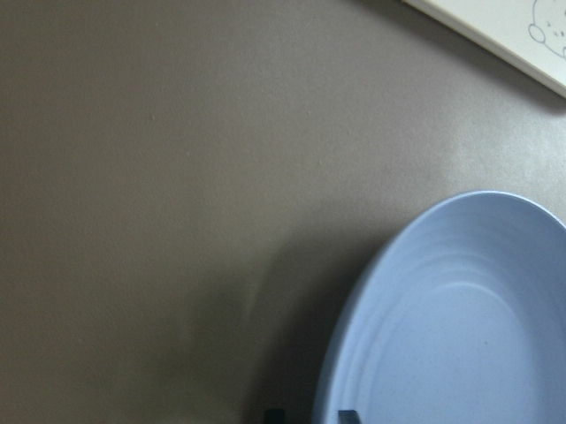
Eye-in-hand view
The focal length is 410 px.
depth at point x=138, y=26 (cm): 15.8
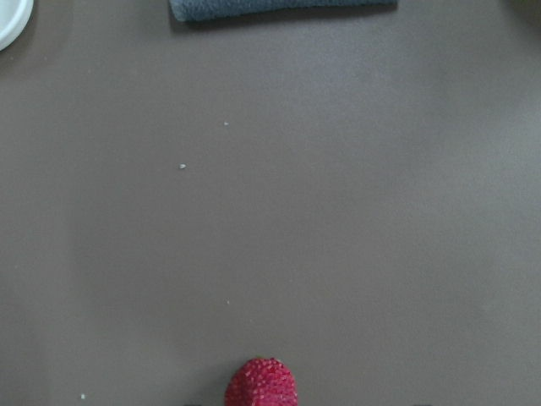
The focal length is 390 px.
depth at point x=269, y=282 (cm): 19.4
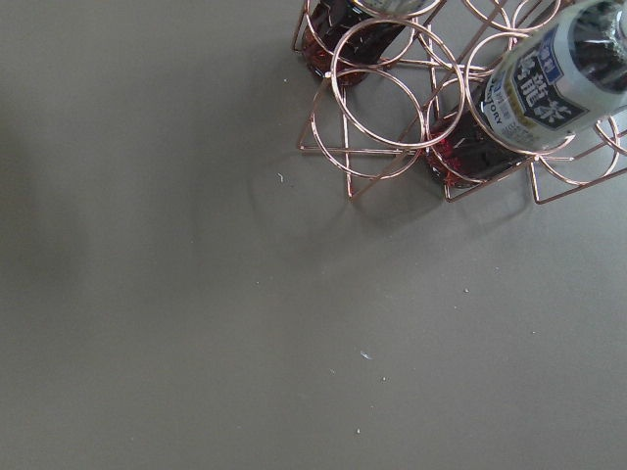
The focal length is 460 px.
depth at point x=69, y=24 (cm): 35.8
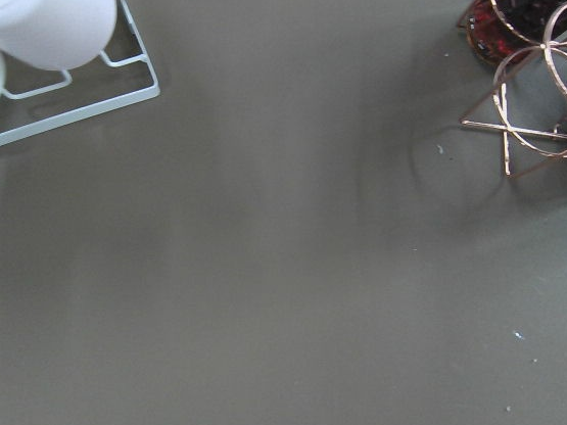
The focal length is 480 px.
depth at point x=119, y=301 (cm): 33.3
